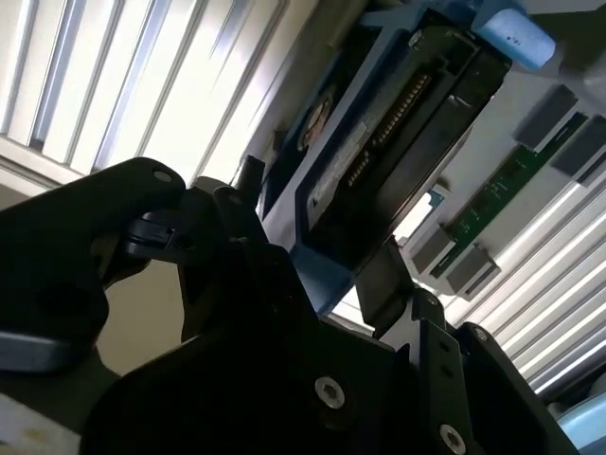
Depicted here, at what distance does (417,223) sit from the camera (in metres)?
0.26

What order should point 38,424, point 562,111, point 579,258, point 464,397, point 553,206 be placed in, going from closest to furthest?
point 38,424, point 464,397, point 562,111, point 553,206, point 579,258

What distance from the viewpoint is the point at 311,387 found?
6.5 centimetres

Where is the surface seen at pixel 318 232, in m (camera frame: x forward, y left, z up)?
(0.107, -0.005, -0.002)

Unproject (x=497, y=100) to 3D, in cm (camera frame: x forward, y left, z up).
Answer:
(22.9, -12.1, 7.7)

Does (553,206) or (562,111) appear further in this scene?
(553,206)

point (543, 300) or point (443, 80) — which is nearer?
point (443, 80)

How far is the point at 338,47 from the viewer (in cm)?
19.2

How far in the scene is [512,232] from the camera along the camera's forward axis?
278 mm

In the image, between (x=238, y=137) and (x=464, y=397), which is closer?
(x=464, y=397)

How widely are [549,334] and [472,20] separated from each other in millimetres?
352

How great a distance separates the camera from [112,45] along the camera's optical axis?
221mm

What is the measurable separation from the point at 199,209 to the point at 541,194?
0.25 meters

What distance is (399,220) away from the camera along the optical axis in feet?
0.35

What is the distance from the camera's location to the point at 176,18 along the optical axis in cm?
21.4

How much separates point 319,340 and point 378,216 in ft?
0.14

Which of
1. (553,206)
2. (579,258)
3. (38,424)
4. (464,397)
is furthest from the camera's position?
(579,258)

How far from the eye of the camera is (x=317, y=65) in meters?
0.22

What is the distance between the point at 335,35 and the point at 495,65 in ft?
0.41

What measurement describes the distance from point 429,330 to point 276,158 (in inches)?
5.43

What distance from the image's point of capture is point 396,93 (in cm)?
9.3

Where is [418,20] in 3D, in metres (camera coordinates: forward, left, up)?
(0.099, -0.031, 0.055)

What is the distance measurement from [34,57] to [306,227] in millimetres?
224
